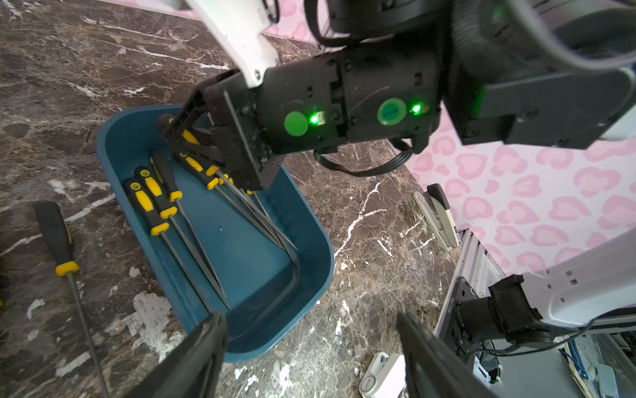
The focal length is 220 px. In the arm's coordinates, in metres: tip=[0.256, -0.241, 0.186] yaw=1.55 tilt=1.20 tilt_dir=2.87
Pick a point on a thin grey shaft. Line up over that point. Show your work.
Thin grey shaft: at (69, 274)
Going straight down, the gripper lands at: (213, 355)
Error right in the image ≈ -0.129 m
Error up in the image ≈ 0.048 m
Image right, in the arm's axes = (cos(yaw), sin(yaw)) = (cos(1.55), sin(1.55)) = (0.021, 1.000)
Image up, in the arm's axes = (-sin(yaw), cos(yaw)) = (-1.000, 0.021)
Move = error right · image right + error up · image up = -0.129 · (0.021, 1.000) + 0.048 · (-1.000, 0.021) = (-0.051, -0.128) m
Target = tip + move = (0.256, -0.241) + (-0.051, -0.128) = (0.205, -0.369) m
Distance to move = √((-0.051)² + (-0.128)²) = 0.138 m
Lined up before the move (within 0.02 m)? 0.138 ≥ 0.02, so no
